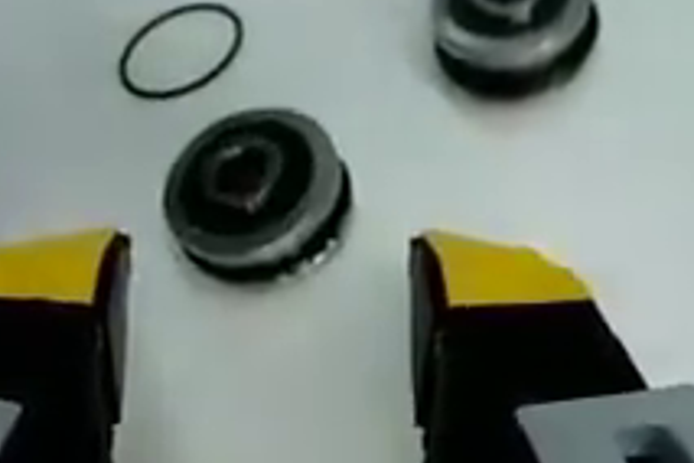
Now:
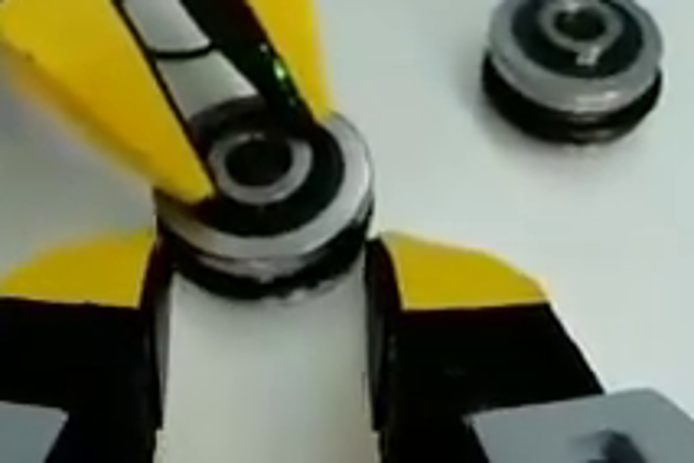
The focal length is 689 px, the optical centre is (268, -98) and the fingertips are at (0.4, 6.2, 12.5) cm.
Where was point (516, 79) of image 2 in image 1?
[457, 51]
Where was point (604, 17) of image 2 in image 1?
out of view
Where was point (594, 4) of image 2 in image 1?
out of view
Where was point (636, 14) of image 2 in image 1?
out of view
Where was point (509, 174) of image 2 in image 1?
[468, 131]
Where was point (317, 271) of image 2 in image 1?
[305, 252]
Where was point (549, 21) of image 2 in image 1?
out of view
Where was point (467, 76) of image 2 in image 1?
[420, 49]
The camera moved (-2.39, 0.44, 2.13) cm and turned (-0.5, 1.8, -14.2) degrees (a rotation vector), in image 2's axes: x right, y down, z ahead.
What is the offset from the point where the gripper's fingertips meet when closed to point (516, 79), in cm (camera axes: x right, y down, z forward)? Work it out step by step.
Same point in image 1: (457, 51)
Lens distortion: too large to triangulate
Depth: about 13.8 cm
Right of the camera: about 5.3 cm
Down from the camera: about 3.8 cm
Offset = (right, down, depth) - fingertips = (5.3, 3.8, 13.8) - (0.4, 6.2, 12.5) = (4.9, -2.4, 1.3) cm
Would the fingertips close on that exact spot? no
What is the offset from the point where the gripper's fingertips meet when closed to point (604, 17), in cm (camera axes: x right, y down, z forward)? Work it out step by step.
Same point in image 1: out of view, so can't triangulate
Depth: about 14.3 cm
Right of the camera: about 7.7 cm
Down from the camera: about 2.6 cm
Offset = (right, down, depth) - fingertips = (7.7, 2.6, 14.3) - (0.4, 6.2, 12.5) = (7.3, -3.6, 1.8) cm
Would the fingertips close on that exact spot? no
